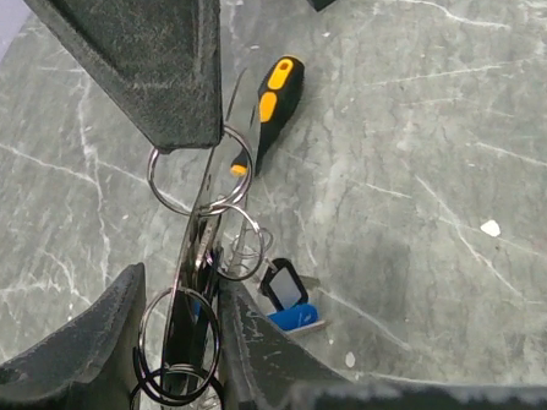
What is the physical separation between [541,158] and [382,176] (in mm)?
88

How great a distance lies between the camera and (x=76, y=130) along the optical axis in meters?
0.530

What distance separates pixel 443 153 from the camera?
0.344 meters

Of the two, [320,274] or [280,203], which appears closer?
[320,274]

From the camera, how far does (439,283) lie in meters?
0.303

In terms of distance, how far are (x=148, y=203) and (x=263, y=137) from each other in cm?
11.3

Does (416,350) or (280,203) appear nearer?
(416,350)

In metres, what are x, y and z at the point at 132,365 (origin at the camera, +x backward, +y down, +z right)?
(-0.110, 0.034, -0.030)

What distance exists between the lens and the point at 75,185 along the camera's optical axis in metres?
0.483

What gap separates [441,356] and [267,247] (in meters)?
0.126

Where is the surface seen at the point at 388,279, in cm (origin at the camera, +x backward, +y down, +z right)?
(-31.6, 4.3, 6.6)

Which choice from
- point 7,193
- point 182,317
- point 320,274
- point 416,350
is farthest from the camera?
point 7,193

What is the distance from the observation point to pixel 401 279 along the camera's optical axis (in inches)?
12.32

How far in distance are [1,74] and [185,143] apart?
0.686 metres

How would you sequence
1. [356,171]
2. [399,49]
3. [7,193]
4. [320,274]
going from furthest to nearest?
[7,193], [399,49], [356,171], [320,274]

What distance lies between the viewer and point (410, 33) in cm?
40.6

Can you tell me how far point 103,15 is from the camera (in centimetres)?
9.6

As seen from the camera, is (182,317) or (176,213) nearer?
(182,317)

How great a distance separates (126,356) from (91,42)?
61 millimetres

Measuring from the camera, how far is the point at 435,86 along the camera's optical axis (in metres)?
0.373

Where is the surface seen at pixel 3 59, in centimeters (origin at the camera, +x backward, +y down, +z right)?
(-69.2, -20.2, -37.4)

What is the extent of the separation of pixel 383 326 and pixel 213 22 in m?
0.240

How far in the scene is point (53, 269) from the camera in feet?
1.434
